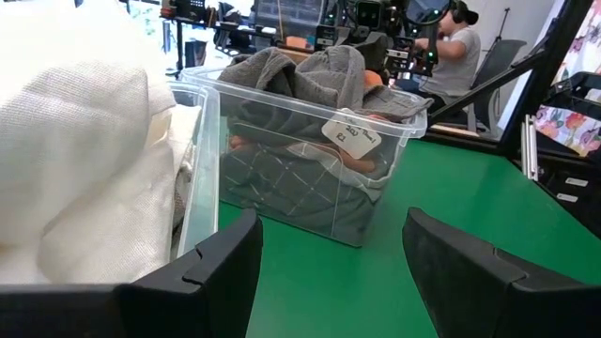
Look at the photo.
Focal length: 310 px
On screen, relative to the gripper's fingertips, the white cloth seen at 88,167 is higher.
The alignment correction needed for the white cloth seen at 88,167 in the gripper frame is 0.09 metres left and 0.02 metres up.
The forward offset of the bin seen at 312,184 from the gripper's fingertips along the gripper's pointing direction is 0.23 metres.
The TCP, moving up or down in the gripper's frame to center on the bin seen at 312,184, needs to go 0.08 metres down.
